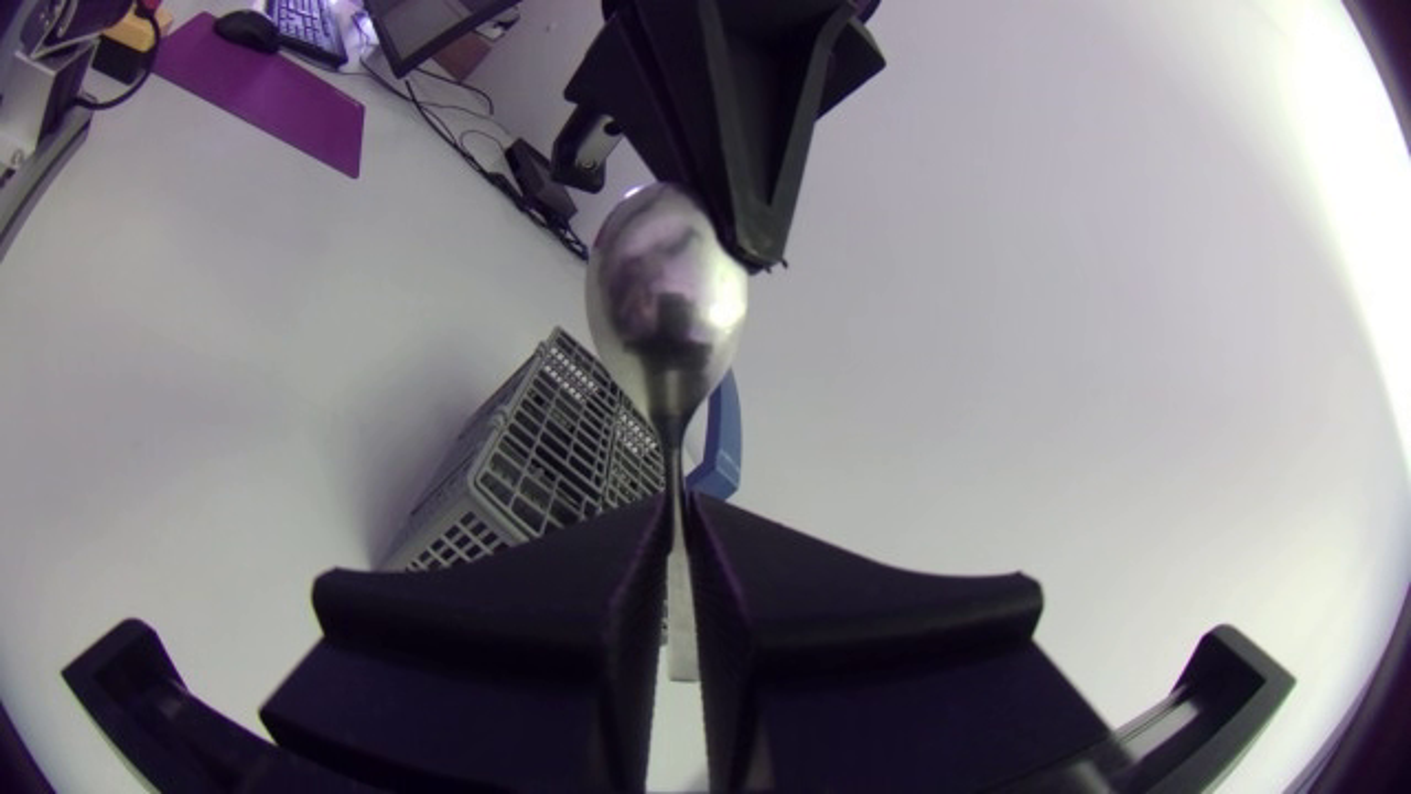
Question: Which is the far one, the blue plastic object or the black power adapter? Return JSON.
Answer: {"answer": "black power adapter"}

